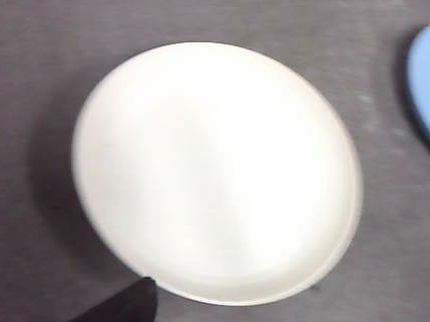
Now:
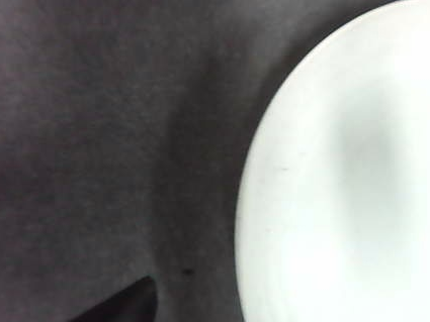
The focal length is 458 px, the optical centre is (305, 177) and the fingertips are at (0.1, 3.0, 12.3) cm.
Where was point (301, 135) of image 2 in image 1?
[117, 123]
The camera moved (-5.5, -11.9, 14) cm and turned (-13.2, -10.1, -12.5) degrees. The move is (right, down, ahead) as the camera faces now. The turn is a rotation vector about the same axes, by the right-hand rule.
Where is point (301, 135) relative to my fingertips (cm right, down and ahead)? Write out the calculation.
In image 1: (117, 123)
Lens distortion: small
With the camera's turn undone = (117, 123) rotated by (13.2, 10.1, 12.5) degrees = (224, -15)
Shift in y = -15 - 135 = -150 px
Pixels from centre = -15 - 177 = -192 px
Depth = (focal length * move down - pixels from centre * move ahead) / shift = (458 * (-11.9) - (-192) * 14) / (-150) = (-5450.2 - (-2688)) / (-150) = -2762.2 / (-150) = 18.4 cm
Right of the camera = (x - centre x) * depth / focal length = (301 - 305) * 18.4 / 458 = -0.2 cm
Down from the camera = (y - centre y) * depth / focal length = (135 - 177) * 18.4 / 458 = -1.7 cm
From the fingertips = (right, down, depth) - fingertips = (-0.2, -1.7, 18.4) - (0.1, 3.0, 12.3) = (-0.3, -4.7, 6.1) cm
Between the fingers? no
